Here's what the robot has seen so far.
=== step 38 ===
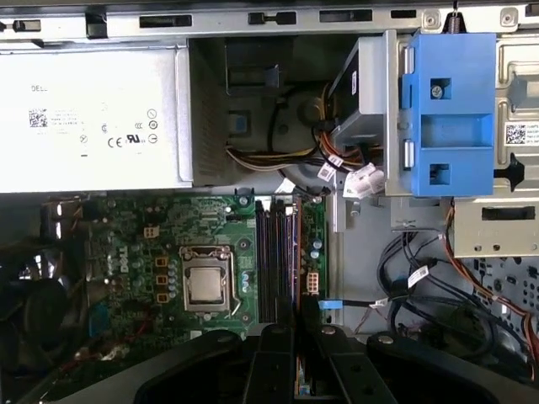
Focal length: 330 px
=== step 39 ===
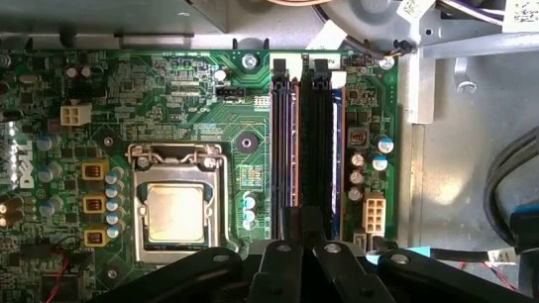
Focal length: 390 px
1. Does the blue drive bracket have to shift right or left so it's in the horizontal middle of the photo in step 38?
Left.
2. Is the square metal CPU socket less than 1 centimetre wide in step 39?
No.
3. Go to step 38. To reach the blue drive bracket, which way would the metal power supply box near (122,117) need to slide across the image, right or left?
Right.
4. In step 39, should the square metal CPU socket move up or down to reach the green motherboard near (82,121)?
Up.
